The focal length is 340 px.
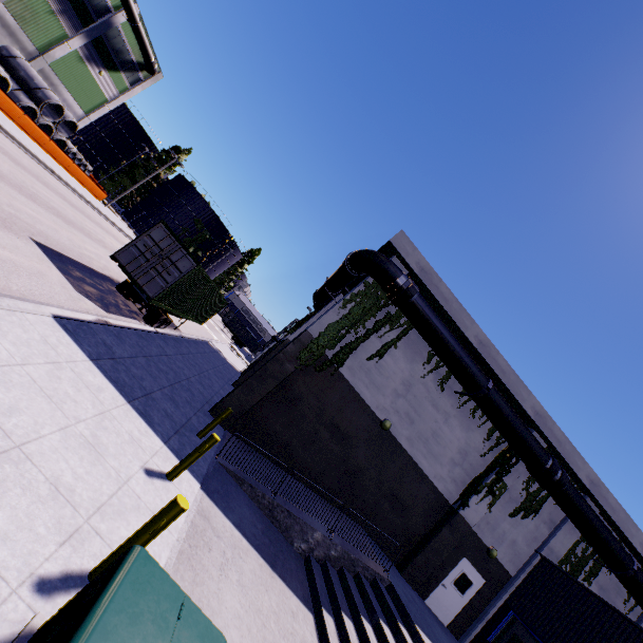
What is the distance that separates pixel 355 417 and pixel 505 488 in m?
7.26

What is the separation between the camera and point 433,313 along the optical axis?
1353cm

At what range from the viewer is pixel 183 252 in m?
13.2

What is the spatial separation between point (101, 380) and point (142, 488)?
280cm

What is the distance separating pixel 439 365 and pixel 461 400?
190 centimetres

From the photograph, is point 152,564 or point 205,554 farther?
point 205,554

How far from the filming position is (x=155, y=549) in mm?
4886

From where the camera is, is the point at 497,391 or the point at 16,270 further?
the point at 497,391

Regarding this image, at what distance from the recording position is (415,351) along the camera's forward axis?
14944mm

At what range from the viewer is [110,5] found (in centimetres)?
3111

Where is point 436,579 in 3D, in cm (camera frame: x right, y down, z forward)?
(481, 1076, 1396)

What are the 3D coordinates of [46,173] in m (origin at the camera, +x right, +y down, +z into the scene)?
(-18.22, -9.80, 22.51)

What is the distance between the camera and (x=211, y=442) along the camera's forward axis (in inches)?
269

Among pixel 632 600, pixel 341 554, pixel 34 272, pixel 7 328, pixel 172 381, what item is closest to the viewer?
pixel 7 328

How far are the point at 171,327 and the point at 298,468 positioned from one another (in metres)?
12.1

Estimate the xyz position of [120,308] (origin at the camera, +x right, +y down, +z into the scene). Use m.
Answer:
(-8.26, -0.51, 13.90)

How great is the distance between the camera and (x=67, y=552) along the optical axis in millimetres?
3662

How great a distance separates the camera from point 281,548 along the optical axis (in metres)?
9.18

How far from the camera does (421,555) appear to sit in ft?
45.0

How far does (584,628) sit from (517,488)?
467cm

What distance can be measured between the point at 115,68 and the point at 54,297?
133 ft

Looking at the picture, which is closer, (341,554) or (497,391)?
(341,554)

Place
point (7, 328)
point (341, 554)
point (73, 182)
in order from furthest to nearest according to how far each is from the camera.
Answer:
point (73, 182)
point (341, 554)
point (7, 328)
